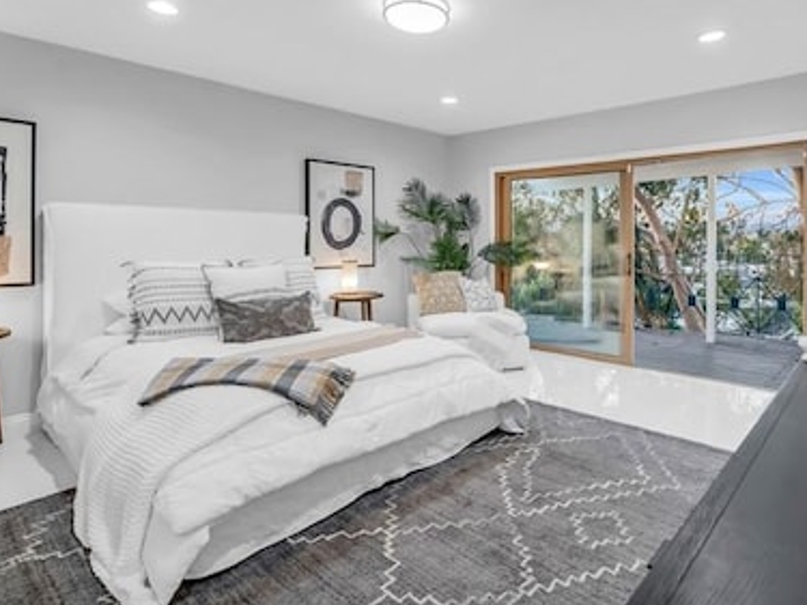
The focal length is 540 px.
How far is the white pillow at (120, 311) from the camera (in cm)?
333.4
